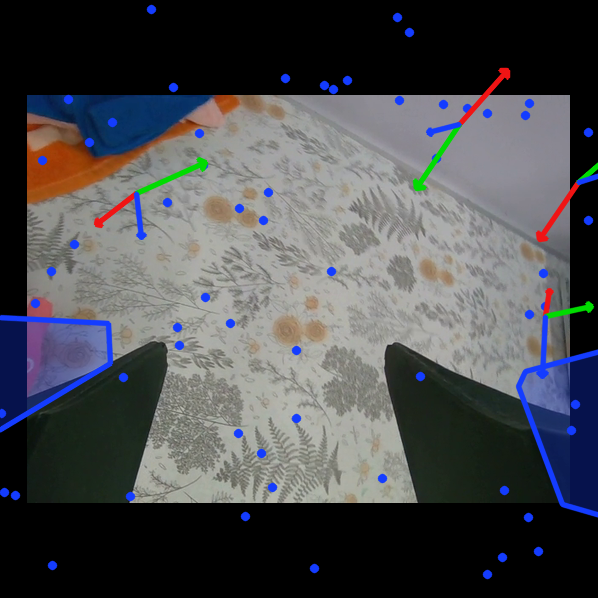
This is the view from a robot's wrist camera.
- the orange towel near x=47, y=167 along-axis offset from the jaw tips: 11.1 inches
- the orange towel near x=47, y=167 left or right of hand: left
